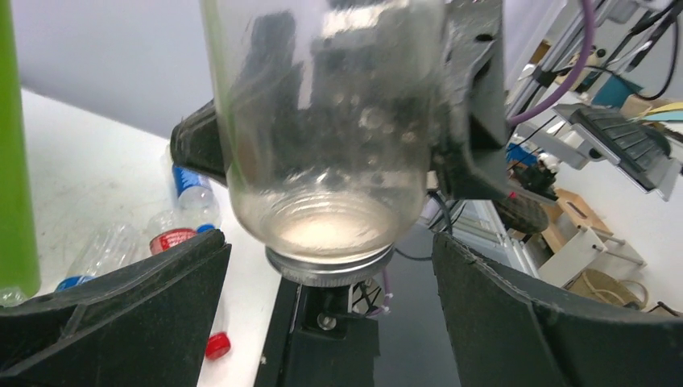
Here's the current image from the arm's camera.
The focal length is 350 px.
Which of the lid seen at <219, 346> or the green bottle seen at <20, 273> leaves more empty space between itself and the bottom of the image?
Answer:
The green bottle.
If every pixel's x is replaced by image width minus x, does the green bottle seen at <20, 273> then sit to the right or left of the lid seen at <219, 346>?
Answer:
Right.
Seen from the camera, would moving rightward make the gripper's sideways miss of the lid seen at <219, 346> worse?
Answer:
Yes.
Measuring distance in pixels from the image's bottom edge, which of the green bottle seen at <20, 273> or the lid seen at <219, 346> is farther?
Answer:
The green bottle.
